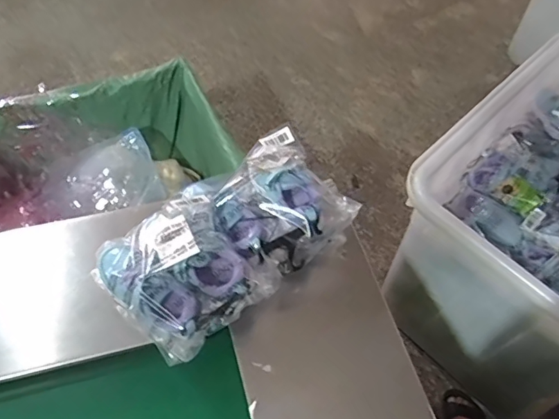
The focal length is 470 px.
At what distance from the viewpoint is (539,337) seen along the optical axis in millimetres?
959

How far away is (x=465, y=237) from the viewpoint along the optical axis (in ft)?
2.94

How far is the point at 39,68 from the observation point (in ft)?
6.50

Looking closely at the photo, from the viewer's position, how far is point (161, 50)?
2.08 m

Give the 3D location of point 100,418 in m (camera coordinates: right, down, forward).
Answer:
(-0.249, 0.291, 0.635)

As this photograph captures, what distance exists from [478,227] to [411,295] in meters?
0.28

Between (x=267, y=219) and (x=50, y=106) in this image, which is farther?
(x=50, y=106)

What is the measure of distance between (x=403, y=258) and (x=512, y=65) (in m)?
1.57

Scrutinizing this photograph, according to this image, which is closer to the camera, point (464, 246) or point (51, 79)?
point (464, 246)

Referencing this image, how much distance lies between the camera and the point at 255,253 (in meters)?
0.65

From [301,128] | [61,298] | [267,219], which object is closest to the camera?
[267,219]

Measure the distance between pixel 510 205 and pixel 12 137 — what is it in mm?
1168

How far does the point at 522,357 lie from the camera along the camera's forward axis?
1.03 metres

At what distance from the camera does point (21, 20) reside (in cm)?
214.5

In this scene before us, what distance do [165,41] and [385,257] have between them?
1.32 m

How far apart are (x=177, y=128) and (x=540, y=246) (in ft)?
3.06

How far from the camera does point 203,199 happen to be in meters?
0.66

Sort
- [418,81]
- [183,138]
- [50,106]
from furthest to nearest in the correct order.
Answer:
[418,81] > [183,138] > [50,106]

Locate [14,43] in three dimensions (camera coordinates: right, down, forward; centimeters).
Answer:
(-115.0, -71.5, 205.7)

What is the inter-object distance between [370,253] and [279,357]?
102.1cm

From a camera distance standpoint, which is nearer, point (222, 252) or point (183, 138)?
point (222, 252)

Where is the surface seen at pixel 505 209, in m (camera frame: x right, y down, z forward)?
(0.513, 0.002, 1.101)

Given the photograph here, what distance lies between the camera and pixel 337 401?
660 mm
